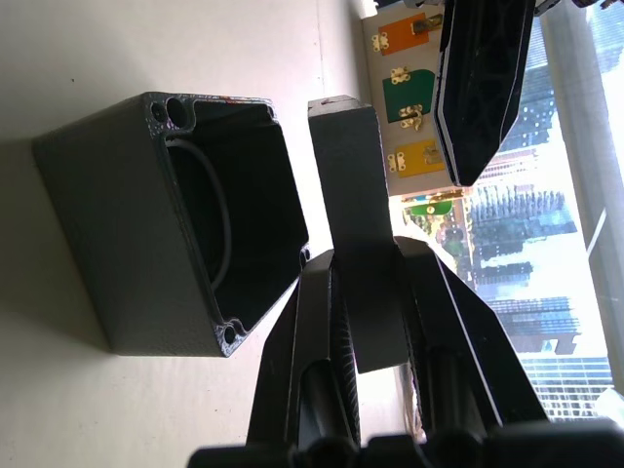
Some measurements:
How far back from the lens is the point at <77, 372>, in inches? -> 4.0
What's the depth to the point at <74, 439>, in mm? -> 100
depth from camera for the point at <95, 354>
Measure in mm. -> 108
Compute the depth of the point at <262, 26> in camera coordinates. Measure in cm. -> 23.9
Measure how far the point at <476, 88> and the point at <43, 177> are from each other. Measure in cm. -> 13.8
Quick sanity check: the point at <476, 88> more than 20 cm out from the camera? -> nope
